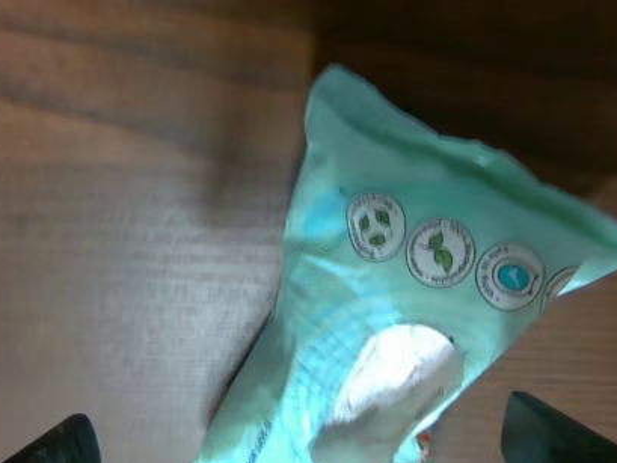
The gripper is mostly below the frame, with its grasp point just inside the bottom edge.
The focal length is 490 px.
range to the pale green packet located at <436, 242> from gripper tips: 5 cm
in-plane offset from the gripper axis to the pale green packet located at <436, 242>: 3 cm to the right, then 3 cm up
